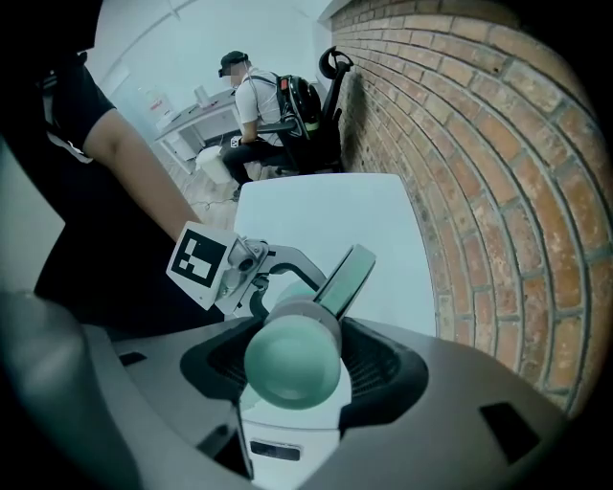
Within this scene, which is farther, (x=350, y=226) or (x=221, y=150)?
(x=221, y=150)

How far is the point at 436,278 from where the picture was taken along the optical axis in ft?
1.022

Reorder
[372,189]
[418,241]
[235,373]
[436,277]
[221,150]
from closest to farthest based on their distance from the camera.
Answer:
[235,373], [436,277], [418,241], [372,189], [221,150]

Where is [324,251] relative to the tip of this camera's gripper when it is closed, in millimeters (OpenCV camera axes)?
(66, -46, 286)

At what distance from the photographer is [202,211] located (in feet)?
4.860

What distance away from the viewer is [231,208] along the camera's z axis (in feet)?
4.706

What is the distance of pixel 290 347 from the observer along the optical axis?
0.054 meters

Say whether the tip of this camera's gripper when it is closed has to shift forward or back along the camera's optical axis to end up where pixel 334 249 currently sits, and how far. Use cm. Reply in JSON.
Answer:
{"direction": "forward", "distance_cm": 28.5}

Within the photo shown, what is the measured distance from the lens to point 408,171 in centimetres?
39.6

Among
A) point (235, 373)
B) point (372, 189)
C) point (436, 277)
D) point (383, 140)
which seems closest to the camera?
point (235, 373)

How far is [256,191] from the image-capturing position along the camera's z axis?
484 mm

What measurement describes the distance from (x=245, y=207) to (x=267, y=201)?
8.0 centimetres

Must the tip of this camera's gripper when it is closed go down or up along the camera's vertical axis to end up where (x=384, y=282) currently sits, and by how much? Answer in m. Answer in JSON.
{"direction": "down", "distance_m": 0.037}

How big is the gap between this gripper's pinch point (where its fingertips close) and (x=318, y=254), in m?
0.292

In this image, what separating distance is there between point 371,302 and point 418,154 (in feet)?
1.532

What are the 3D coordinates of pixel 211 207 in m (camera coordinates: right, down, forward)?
(-1.054, -0.481, 1.480)

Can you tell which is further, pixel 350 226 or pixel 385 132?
pixel 385 132

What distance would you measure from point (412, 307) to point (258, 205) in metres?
0.556

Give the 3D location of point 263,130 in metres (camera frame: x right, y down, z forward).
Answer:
(-0.221, -0.678, 0.681)

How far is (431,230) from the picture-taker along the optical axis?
32.9 centimetres

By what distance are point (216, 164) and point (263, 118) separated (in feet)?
2.954

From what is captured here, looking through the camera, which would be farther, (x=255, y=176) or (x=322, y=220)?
(x=255, y=176)

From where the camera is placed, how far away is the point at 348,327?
0.260 feet

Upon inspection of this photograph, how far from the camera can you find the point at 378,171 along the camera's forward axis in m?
0.610

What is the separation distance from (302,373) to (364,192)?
499 millimetres

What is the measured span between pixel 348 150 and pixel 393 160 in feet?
2.536

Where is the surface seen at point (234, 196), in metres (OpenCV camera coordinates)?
(-0.758, -0.579, 1.471)
